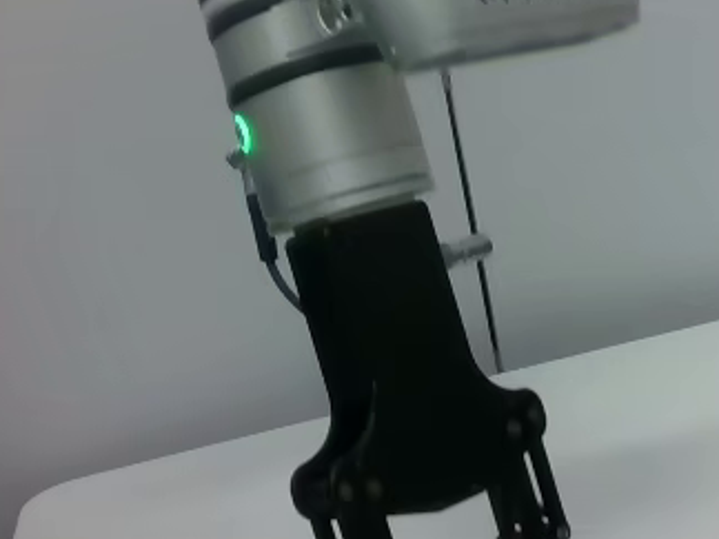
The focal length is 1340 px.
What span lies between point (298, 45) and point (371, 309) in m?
0.084

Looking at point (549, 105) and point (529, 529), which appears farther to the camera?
point (549, 105)

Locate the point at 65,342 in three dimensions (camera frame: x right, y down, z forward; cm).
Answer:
(-16.9, 4.2, 79.5)

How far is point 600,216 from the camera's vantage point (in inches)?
32.60

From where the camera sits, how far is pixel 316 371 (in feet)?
2.704

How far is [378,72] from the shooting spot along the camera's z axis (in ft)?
1.370

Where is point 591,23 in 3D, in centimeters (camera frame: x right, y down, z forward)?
(6.8, -7.2, 38.7)

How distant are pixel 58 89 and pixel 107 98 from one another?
0.087 feet

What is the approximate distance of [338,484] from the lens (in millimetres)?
403

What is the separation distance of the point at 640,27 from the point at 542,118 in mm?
80

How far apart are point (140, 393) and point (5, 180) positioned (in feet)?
0.481

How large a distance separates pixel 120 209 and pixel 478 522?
0.294 metres

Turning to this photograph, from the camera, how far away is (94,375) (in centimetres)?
80.2

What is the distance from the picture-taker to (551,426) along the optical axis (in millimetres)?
700

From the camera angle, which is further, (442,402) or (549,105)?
(549,105)

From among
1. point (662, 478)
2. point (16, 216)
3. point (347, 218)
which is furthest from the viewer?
point (16, 216)

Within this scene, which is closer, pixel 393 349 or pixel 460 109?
pixel 393 349

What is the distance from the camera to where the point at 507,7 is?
1.214ft

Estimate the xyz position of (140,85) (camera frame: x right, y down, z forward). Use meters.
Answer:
(-0.123, -0.104, 0.768)

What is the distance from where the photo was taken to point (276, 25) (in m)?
0.410

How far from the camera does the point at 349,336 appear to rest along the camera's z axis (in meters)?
0.408

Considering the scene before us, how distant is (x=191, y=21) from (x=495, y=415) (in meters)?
0.410

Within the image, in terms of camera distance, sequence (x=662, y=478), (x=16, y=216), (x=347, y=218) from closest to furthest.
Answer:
(x=347, y=218)
(x=662, y=478)
(x=16, y=216)
